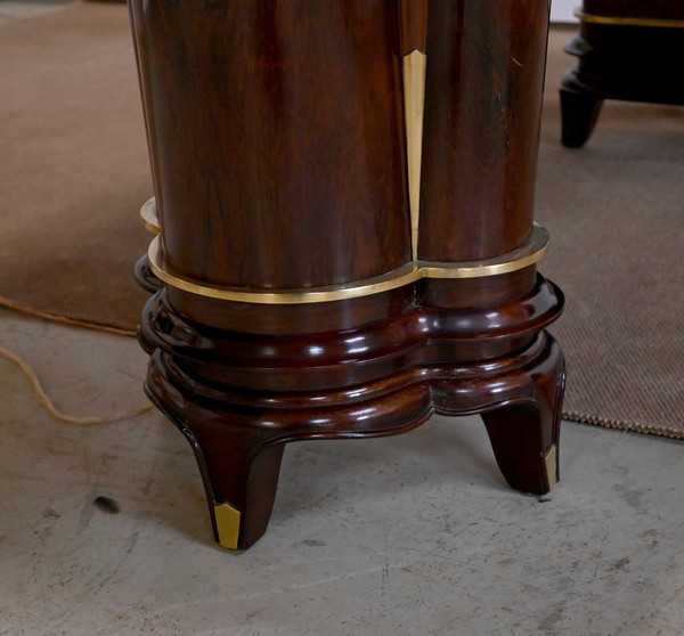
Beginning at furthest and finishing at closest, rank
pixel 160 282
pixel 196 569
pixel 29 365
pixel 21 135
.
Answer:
pixel 21 135 → pixel 29 365 → pixel 160 282 → pixel 196 569

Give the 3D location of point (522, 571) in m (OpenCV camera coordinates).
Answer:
(0.19, 0.27, 1.04)

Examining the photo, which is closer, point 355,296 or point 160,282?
point 355,296

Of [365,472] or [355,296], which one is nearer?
[355,296]

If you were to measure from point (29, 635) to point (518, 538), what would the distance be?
53 centimetres

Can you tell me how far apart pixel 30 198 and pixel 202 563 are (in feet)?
4.54

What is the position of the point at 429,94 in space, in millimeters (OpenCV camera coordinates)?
(84, -215, 944)

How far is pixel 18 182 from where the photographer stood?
7.61 ft

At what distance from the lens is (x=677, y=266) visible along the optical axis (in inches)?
71.0

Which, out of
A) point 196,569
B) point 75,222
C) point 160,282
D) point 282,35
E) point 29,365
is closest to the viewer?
point 282,35

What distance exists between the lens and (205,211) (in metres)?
0.95

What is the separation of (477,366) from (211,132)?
375 millimetres

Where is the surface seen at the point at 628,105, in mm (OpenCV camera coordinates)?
(861, -638, 2947)

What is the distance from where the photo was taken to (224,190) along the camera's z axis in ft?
3.05

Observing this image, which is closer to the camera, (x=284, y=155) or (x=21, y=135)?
(x=284, y=155)

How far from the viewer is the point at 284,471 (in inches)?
48.9

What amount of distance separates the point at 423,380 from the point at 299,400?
5.5 inches

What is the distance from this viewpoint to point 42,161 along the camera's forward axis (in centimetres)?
248

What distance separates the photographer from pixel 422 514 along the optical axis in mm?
1144

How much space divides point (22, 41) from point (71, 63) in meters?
0.54

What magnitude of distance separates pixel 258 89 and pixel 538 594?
576mm

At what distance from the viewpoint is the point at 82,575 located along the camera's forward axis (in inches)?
41.3

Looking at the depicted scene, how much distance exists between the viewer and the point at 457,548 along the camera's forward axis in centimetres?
108
